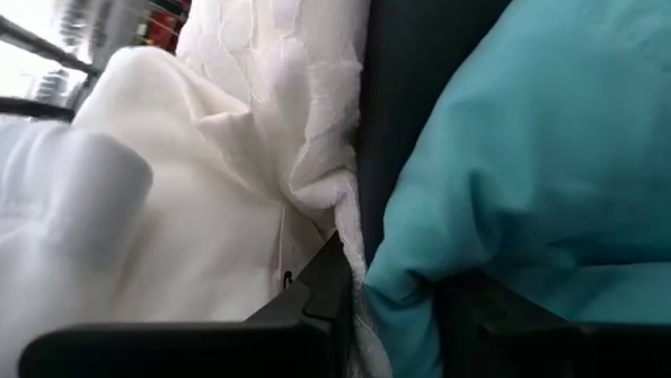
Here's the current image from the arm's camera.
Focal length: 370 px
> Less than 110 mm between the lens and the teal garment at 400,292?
yes
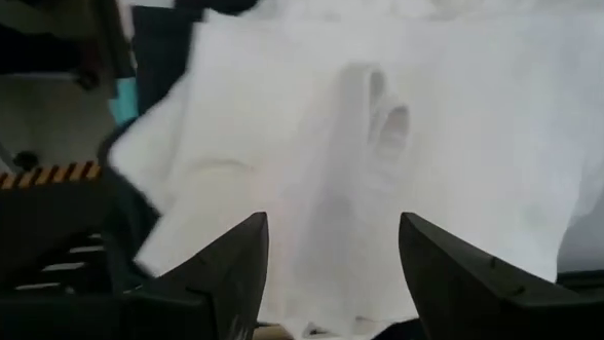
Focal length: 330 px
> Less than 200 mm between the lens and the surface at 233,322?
yes
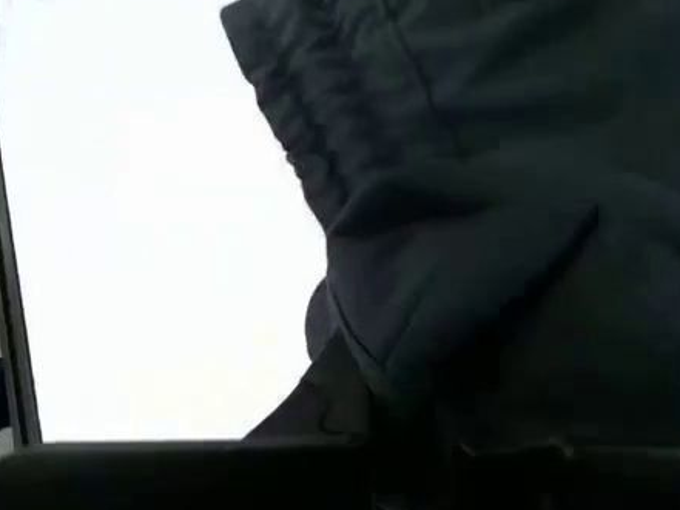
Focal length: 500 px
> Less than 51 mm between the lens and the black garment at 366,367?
no
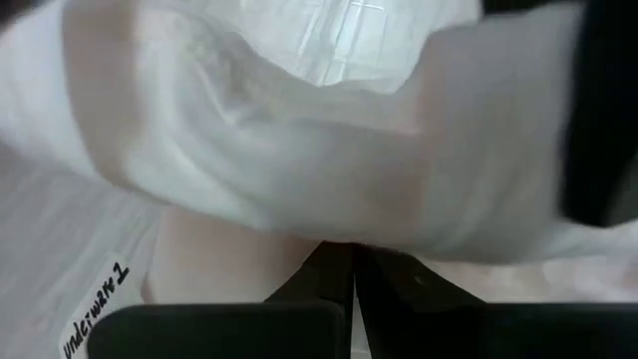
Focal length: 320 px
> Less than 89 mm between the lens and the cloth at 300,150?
no
